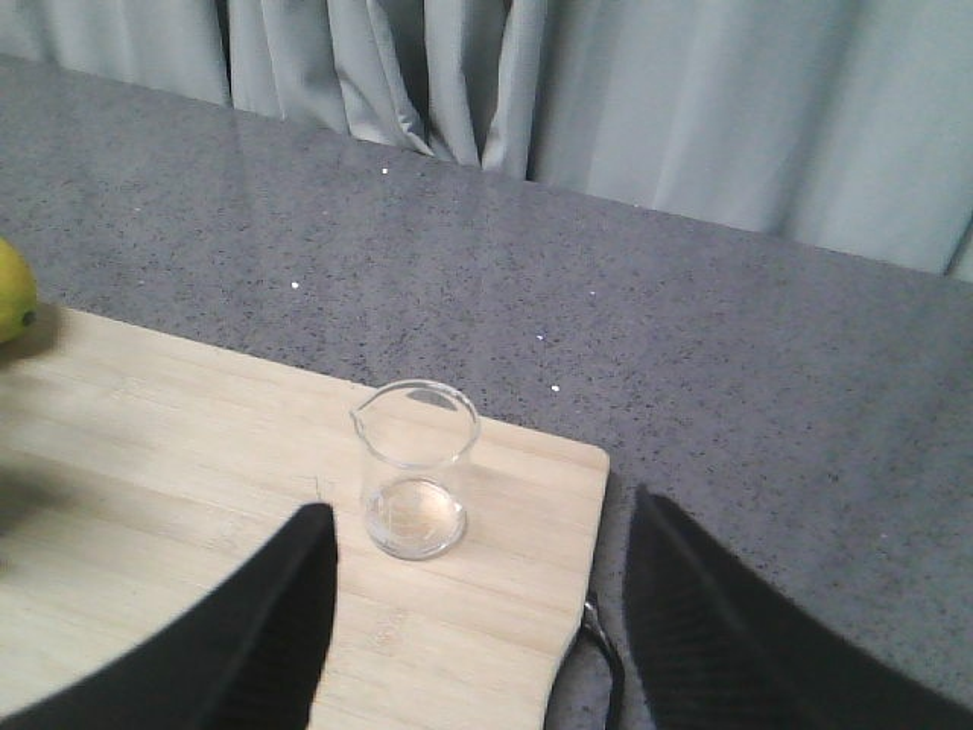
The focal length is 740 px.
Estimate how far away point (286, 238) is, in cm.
53.1
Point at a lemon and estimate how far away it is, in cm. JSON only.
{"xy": [19, 288], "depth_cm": 36.4}
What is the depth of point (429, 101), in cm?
63.7
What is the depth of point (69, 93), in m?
0.679
